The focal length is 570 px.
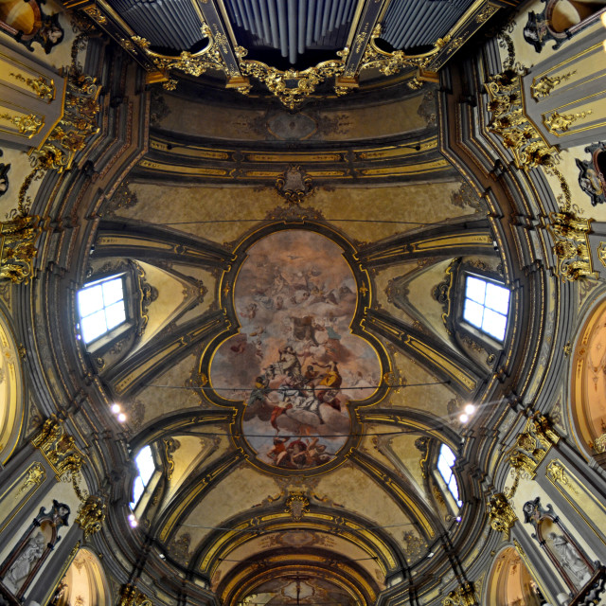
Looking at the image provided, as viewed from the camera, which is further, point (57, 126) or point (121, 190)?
point (121, 190)

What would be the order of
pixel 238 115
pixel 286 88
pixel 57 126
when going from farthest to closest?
pixel 238 115
pixel 286 88
pixel 57 126

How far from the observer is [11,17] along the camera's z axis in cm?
830

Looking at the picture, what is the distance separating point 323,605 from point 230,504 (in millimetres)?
7016

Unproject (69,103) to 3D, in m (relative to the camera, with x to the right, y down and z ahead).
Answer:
(-4.03, -3.45, 9.88)

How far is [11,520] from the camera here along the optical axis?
10.7 m

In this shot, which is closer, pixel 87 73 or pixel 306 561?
pixel 87 73

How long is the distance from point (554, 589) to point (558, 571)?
409 millimetres

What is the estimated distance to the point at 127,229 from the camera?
14.8 m

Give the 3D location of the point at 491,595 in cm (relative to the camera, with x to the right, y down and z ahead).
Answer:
(484, 749, 1465)

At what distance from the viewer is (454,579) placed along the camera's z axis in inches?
640

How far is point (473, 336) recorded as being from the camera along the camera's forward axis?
16.2m

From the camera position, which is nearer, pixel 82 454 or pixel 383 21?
pixel 383 21

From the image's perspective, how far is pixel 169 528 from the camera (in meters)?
19.0

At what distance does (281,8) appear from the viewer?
9.90m

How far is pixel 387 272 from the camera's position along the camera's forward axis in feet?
56.1

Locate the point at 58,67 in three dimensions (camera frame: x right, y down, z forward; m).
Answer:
(-4.13, -3.97, 9.63)

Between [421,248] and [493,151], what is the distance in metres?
4.60

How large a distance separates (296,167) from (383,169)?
7.57 feet

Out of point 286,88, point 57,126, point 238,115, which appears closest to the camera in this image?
point 57,126

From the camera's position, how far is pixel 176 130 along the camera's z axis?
14.0 meters

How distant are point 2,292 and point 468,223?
10873mm

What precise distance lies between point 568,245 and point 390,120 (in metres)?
5.64
